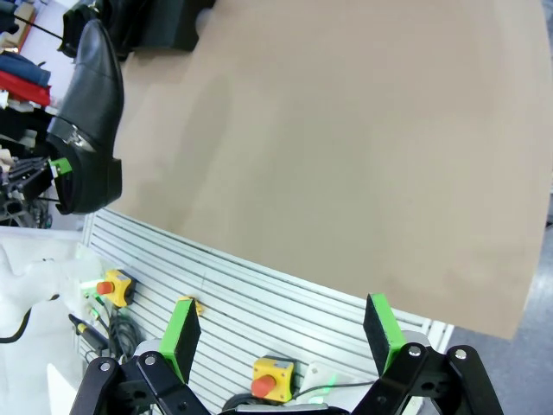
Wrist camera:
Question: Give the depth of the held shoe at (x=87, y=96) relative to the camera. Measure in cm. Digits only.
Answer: 33.3

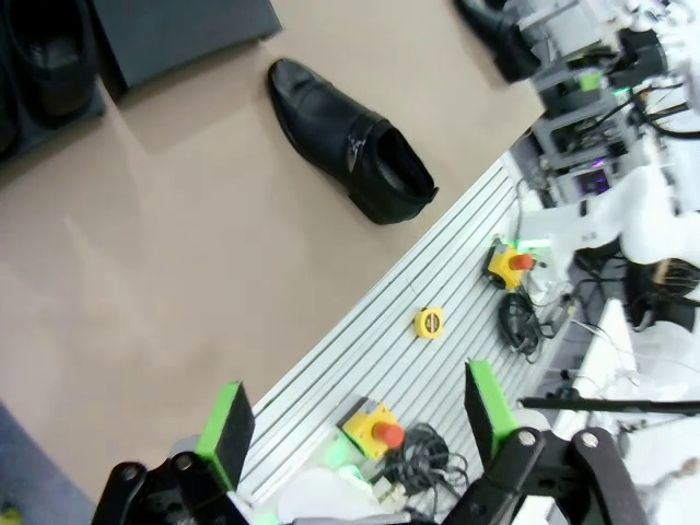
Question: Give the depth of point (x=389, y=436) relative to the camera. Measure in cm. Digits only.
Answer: 57.8

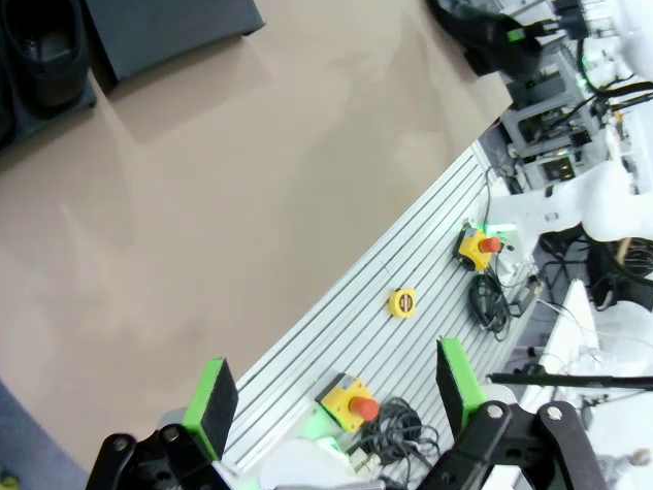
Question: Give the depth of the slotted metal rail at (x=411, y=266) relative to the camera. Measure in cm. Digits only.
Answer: 79.7

